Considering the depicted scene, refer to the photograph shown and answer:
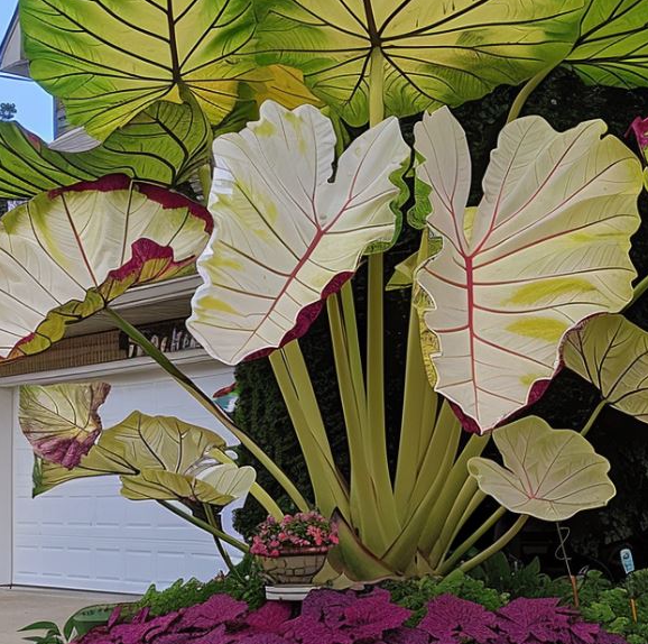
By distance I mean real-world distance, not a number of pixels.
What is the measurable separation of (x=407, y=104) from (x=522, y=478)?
5.99 ft

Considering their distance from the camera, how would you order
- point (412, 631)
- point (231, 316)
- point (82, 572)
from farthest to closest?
1. point (82, 572)
2. point (412, 631)
3. point (231, 316)

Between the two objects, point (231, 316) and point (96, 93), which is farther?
point (96, 93)

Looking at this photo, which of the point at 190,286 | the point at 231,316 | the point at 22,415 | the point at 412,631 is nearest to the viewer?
the point at 231,316

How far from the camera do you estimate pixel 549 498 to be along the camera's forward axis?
17.1 ft

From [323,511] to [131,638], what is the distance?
1.04 m

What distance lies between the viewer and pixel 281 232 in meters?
4.51

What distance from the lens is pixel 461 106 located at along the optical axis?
6.32 meters

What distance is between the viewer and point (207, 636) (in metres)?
5.25

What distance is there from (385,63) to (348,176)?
1095mm

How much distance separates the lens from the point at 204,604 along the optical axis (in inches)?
223

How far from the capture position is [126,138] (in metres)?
5.99

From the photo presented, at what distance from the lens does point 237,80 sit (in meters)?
5.84

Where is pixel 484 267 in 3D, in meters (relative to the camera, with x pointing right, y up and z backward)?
(0.61, 0.21, -4.71)

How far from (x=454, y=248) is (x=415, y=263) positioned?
3.26ft

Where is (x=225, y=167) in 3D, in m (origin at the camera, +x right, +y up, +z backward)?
(-0.36, 0.57, -4.64)

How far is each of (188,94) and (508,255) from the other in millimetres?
1857

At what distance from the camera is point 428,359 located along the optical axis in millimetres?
4332

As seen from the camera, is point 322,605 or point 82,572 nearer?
point 322,605

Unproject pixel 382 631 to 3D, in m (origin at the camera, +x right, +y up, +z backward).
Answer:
(0.24, -1.22, -5.03)

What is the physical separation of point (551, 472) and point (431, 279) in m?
1.24

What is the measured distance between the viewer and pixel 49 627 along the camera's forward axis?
6.39 meters
